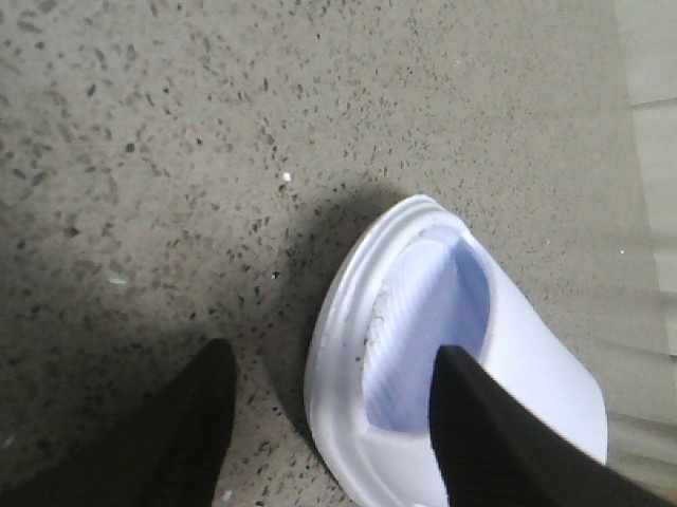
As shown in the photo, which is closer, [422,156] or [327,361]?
[327,361]

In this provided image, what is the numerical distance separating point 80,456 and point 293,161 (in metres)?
0.10

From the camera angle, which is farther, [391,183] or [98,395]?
[391,183]

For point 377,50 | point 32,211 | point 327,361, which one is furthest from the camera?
point 377,50

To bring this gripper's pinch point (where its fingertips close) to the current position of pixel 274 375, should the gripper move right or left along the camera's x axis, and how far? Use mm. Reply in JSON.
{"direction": "left", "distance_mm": 18}

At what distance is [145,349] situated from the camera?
0.390 ft

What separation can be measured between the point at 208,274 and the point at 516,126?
205 mm

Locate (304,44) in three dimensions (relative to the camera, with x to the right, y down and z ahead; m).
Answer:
(-0.011, -0.056, 0.155)

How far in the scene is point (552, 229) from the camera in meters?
0.33

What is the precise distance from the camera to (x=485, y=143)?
0.25 m

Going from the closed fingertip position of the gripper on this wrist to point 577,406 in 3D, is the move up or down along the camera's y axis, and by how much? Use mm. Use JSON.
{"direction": "down", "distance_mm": 28}

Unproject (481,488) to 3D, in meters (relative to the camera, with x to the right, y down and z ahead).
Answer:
(0.023, 0.042, 0.086)

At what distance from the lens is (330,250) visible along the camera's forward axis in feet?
0.55

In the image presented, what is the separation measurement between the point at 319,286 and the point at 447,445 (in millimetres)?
70

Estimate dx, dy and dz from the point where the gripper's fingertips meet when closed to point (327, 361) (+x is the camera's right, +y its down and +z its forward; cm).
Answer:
(-0.3, -0.1, 1.4)

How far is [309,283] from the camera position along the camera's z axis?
0.16 m

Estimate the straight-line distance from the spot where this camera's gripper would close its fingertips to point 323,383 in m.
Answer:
0.02

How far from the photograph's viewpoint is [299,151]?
0.15 metres

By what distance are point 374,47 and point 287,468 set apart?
5.50 inches

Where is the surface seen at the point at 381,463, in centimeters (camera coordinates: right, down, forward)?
(1.1, 6.3, 14.3)

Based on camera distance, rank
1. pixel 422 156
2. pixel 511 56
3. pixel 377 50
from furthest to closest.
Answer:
pixel 511 56 > pixel 422 156 > pixel 377 50

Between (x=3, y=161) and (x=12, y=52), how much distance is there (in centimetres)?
2.0

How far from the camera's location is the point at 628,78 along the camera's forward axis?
46.3 centimetres

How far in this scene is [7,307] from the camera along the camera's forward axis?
0.321ft

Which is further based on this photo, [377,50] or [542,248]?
[542,248]

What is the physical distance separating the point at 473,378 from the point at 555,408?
0.10m

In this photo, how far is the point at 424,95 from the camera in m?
0.21
